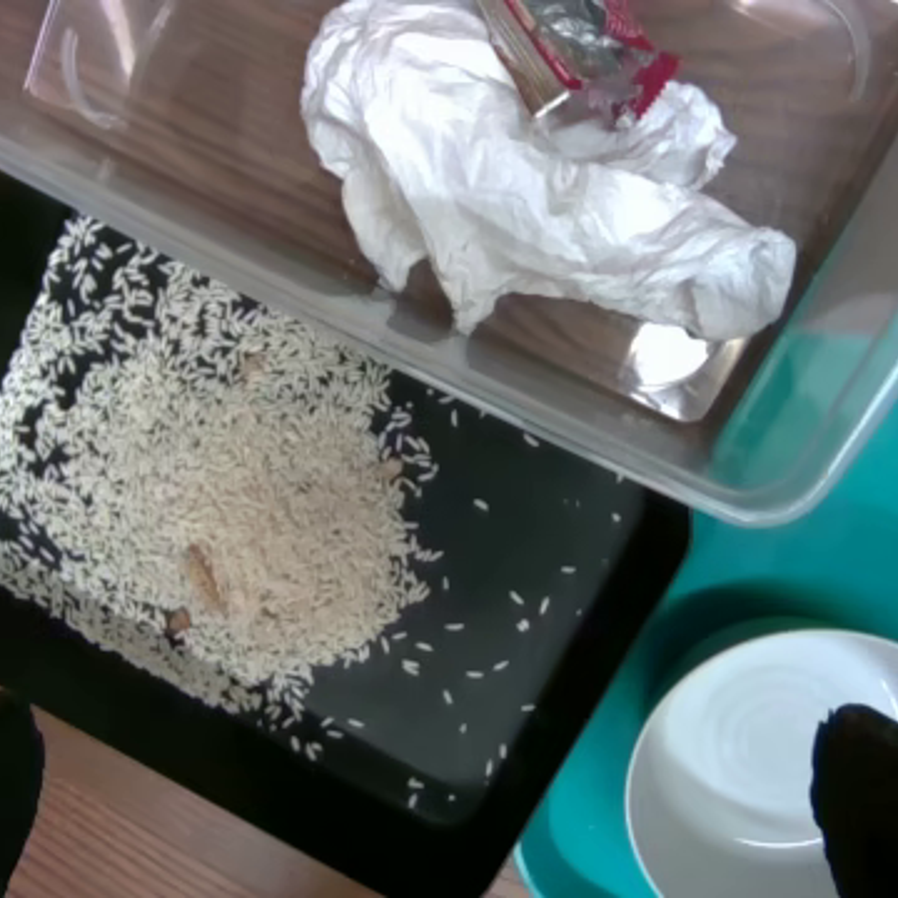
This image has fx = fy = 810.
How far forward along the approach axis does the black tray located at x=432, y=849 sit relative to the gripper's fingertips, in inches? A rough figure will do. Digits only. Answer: 6
